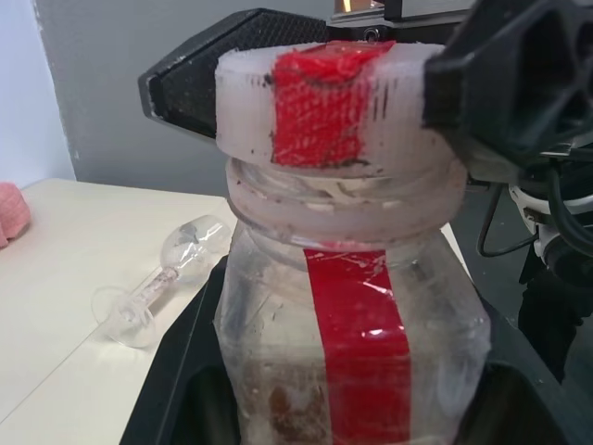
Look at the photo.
[request] depth of the surface at 546,256
(Unit: millimetres)
[reply] Roughly 253 millimetres from the viewpoint.
[request] For this image, determine the depth of the surface at 27,229. (Unit: millimetres)
[reply] About 528 millimetres.
[request] 1000 millimetres — is the surface at 25,248 closer than that to the camera?
[reply] Yes.
[request] Could you estimate how far the surface at 458,265 is from the camera in millimetres?
[reply] The depth is 66 millimetres.
[request] In three-dimensional space, how far apart are the surface at 546,256 and the surface at 25,248 in millimetres?
[reply] About 584 millimetres, straight-line.
